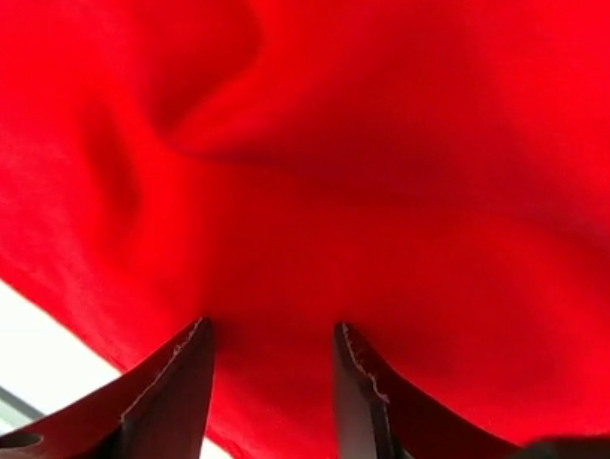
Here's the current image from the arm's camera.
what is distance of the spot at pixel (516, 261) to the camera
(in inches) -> about 4.9in
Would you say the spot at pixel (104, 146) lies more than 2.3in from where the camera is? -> yes
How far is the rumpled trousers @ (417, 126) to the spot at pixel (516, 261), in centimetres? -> about 3.7cm
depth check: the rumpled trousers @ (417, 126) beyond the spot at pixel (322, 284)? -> no
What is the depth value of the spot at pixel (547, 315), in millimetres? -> about 128mm
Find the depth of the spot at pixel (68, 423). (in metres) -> about 0.079m
